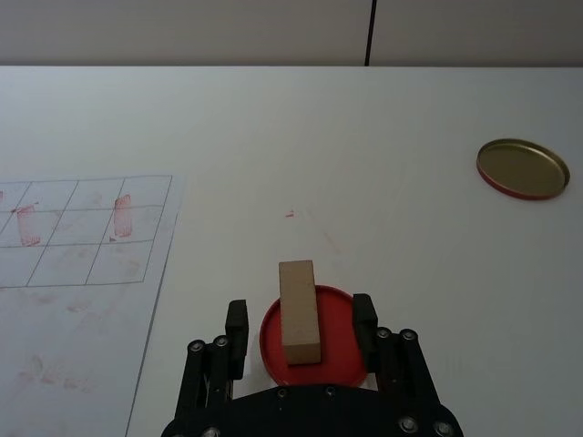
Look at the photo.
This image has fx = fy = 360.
**Can I get the width of the stamp at 300,310? Answer in a sentence.**
To grasp the stamp at 300,310, the gripper must open about 18 millimeters.

**How long is the stamp at 300,310 at its longest point? Answer in a sentence.**
Based on the photo, the length of the stamp at 300,310 is estimated at 54 millimeters.

